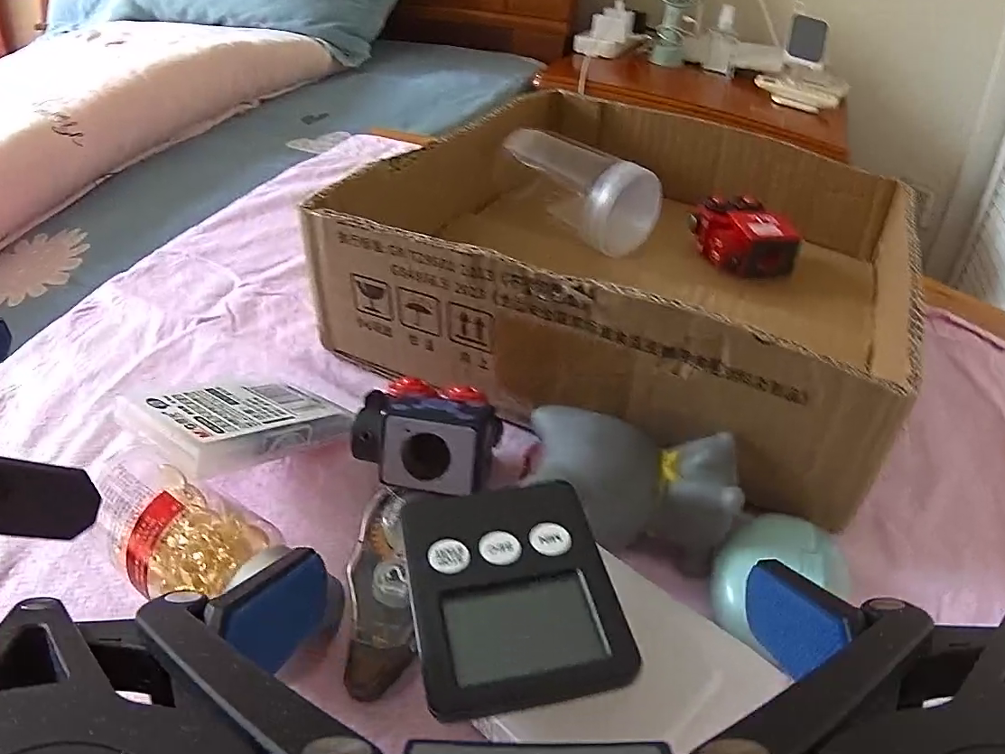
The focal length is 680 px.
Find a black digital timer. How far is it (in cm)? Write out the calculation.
Pixel: (512, 594)
Opposite edges: (414, 612), (611, 584)
Span in pixels = sqrt((611 - 414)**2 + (612 - 584)**2) = 199 px
True span ~ 5.2 cm
Depth = focal length * true span / span in pixels = 680 * 5.2 / 199 = 17.8 cm
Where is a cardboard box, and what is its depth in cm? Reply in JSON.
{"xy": [442, 272], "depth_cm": 25.2}
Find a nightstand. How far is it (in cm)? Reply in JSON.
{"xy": [693, 92], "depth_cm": 92.2}
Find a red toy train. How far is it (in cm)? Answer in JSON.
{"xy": [742, 239], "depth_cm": 35.4}
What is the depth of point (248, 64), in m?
0.79
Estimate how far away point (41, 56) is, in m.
0.76
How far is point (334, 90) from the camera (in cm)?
88.3
